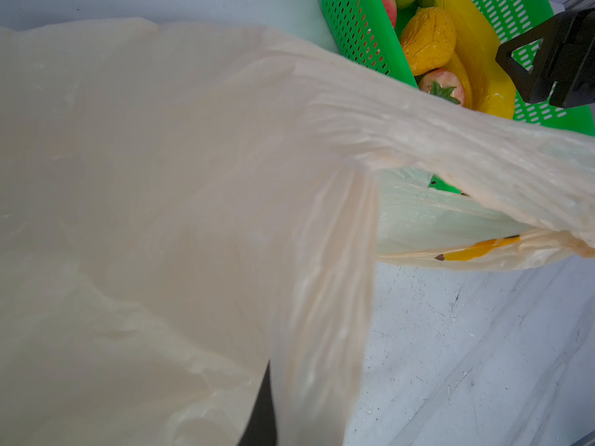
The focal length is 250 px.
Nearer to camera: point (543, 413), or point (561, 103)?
point (561, 103)
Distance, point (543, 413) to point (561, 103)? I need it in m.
approximately 0.405 m
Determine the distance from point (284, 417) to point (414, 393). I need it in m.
approximately 0.321 m
